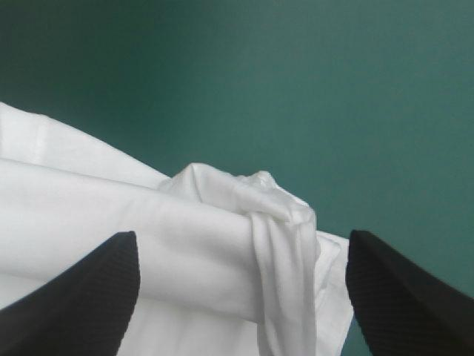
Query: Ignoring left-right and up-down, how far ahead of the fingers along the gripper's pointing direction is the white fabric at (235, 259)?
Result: 5.5 centimeters.
